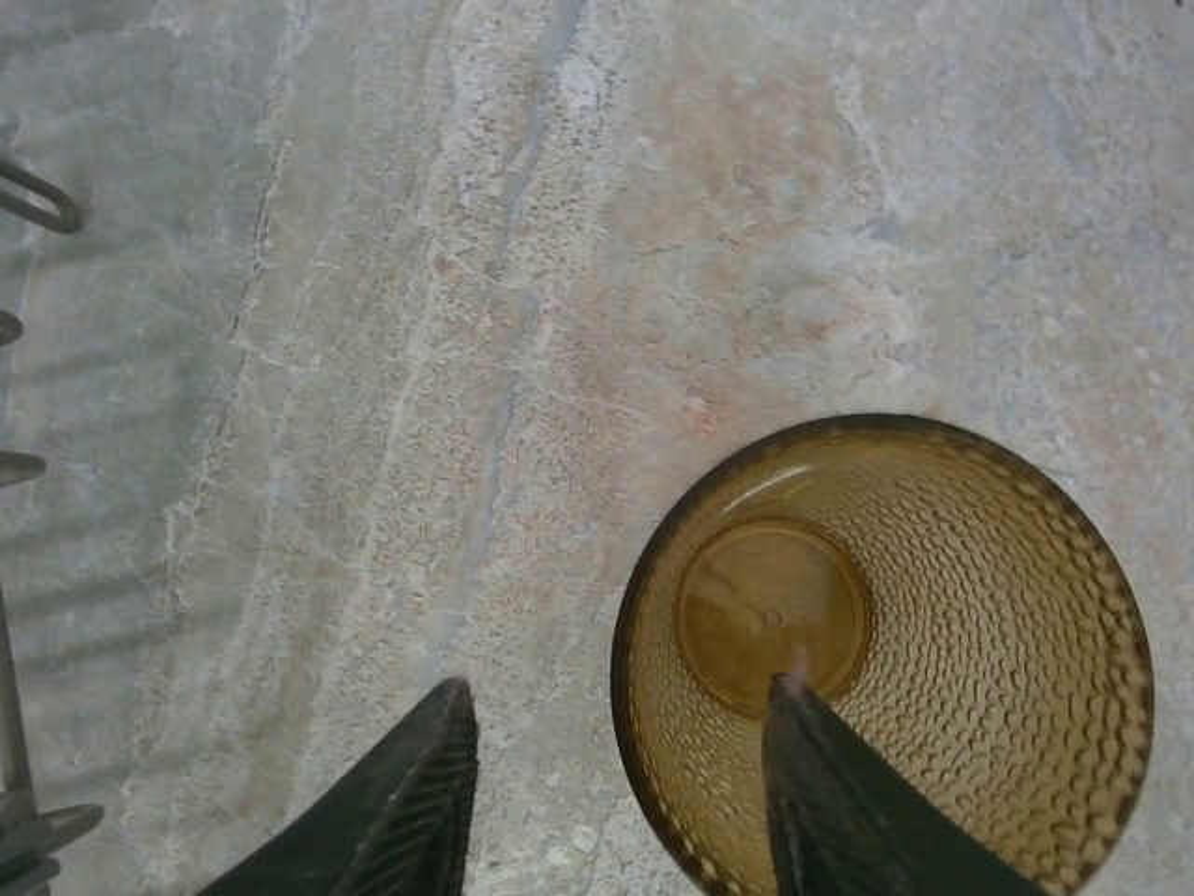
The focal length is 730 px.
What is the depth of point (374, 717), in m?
0.176
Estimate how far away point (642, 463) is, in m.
0.181
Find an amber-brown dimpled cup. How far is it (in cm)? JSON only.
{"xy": [885, 654], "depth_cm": 16.4}
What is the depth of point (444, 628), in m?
0.178
